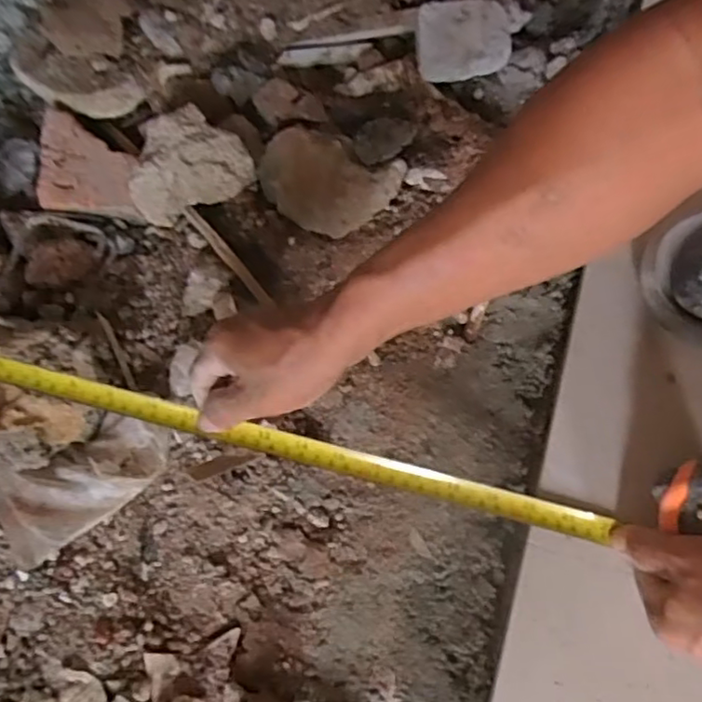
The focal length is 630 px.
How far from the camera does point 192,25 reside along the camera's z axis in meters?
0.525

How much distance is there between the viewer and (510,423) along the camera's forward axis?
0.442 meters

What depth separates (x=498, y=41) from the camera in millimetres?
512

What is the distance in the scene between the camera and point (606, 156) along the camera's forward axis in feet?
0.882

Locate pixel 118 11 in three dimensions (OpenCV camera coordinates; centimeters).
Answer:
(-18.9, -27.6, 51.2)

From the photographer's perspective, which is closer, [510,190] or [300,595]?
[510,190]

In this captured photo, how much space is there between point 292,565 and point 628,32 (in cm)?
36.1

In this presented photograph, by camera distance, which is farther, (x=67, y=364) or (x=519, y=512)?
(x=67, y=364)

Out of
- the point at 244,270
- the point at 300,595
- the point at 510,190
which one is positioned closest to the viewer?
the point at 510,190

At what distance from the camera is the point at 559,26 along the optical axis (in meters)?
0.569

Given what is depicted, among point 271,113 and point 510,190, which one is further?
point 271,113

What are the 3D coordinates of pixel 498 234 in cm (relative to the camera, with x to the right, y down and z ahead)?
(7.1, -5.6, 30.4)

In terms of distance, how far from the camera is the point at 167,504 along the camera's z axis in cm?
44.6

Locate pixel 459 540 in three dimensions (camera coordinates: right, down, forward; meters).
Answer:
(0.074, 0.129, 0.428)

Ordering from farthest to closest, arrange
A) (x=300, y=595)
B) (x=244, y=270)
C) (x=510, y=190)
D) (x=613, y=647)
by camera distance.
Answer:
(x=244, y=270), (x=300, y=595), (x=613, y=647), (x=510, y=190)

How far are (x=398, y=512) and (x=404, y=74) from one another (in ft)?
1.182

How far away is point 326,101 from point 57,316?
27.5 centimetres

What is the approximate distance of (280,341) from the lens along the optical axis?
357 millimetres

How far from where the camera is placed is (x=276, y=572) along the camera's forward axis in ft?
1.406

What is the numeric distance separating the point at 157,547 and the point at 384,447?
17.3 centimetres

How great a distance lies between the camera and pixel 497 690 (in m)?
0.375

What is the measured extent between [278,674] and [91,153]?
41.5 cm

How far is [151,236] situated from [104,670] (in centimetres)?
32.4
